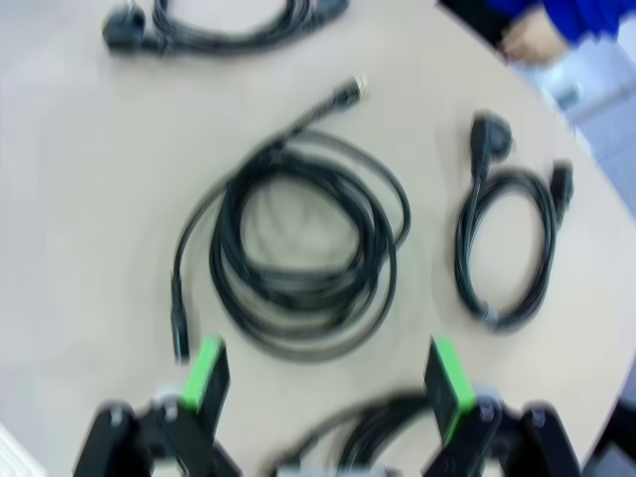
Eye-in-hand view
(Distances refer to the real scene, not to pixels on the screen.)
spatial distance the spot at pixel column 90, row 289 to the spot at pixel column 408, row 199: 25.2 cm
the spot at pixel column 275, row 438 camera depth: 23.8 cm
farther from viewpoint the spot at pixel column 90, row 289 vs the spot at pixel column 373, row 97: The spot at pixel column 373, row 97
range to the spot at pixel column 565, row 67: 148.2 cm
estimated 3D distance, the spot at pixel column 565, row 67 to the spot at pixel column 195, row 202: 212.0 cm
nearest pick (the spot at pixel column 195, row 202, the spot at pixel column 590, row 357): The spot at pixel column 195, row 202
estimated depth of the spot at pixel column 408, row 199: 27.7 cm
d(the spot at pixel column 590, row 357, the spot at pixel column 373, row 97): 34.6 cm
